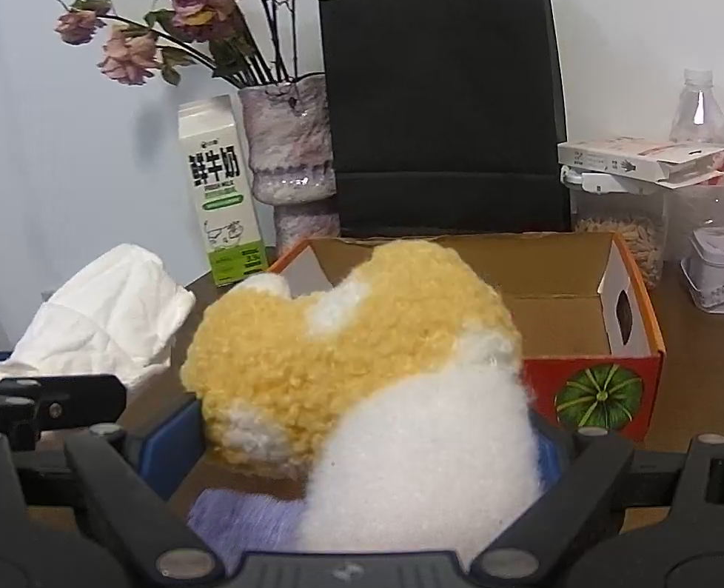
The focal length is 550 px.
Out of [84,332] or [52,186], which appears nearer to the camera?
[84,332]

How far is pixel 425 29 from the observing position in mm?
502

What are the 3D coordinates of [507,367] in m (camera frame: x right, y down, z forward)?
(0.031, 0.016, 0.114)

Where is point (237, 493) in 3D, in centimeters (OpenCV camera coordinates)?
(-7.8, 12.7, 32.7)

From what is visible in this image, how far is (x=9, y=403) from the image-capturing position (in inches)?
4.74

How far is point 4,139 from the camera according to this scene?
1.081 meters

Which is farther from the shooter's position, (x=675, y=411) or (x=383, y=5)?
(x=383, y=5)

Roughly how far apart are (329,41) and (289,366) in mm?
517

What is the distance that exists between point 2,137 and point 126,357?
1.240 meters

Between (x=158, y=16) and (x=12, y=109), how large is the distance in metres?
0.704

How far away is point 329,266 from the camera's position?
0.592m

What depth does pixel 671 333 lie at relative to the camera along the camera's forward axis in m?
0.441

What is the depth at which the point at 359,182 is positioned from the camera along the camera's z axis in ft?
1.986

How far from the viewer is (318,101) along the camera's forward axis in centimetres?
60.0

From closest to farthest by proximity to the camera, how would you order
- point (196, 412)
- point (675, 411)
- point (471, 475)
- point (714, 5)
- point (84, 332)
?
point (471, 475) → point (196, 412) → point (84, 332) → point (675, 411) → point (714, 5)

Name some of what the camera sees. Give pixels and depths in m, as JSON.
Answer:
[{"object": "yellow-and-white plush toy", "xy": [364, 361], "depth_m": 0.117}]

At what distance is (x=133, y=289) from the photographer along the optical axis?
0.220m

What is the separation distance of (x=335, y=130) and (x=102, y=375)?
1.541 ft
